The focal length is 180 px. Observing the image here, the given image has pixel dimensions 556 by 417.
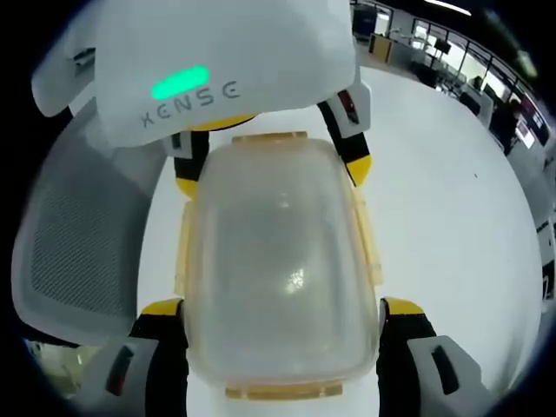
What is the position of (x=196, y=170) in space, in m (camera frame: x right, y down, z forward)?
(-0.062, -0.033, 0.123)

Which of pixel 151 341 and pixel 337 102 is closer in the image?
pixel 151 341

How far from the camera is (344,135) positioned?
0.325 ft

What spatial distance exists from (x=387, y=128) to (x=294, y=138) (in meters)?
0.243

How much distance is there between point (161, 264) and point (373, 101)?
47.2 cm

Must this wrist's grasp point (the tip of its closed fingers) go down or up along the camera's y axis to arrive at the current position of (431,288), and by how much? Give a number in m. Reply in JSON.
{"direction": "down", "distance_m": 0.027}

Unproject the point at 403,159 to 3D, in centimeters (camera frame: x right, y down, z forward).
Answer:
(18.5, -8.4, 22.5)

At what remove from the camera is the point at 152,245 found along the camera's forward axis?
0.592 feet

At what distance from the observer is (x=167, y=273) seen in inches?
6.51

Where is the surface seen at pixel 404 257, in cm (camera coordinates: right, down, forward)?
(13.2, 4.6, 16.2)

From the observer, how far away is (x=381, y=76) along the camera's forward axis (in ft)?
1.347

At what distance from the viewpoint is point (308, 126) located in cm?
25.6

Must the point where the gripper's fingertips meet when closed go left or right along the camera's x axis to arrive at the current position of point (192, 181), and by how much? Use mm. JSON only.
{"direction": "left", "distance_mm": 80}

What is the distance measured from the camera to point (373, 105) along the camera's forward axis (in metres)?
0.296

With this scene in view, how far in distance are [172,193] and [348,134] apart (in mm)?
217

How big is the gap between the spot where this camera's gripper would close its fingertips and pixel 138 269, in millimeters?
211

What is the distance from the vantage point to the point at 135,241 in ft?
0.642

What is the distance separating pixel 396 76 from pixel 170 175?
77.9cm

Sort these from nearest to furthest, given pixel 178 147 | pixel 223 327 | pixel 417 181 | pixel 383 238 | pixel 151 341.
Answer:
pixel 151 341 < pixel 223 327 < pixel 178 147 < pixel 383 238 < pixel 417 181

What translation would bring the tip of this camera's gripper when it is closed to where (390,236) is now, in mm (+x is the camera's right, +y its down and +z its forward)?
(107, -32, 46)

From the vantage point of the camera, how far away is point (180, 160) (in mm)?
111

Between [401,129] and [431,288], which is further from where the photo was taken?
[401,129]

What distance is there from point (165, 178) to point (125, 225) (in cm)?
9.1

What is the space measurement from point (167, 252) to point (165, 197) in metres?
0.077

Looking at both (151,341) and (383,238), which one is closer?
(151,341)

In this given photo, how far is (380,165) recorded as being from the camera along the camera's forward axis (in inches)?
8.62

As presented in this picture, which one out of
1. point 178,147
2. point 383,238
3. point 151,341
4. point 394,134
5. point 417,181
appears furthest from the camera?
point 394,134
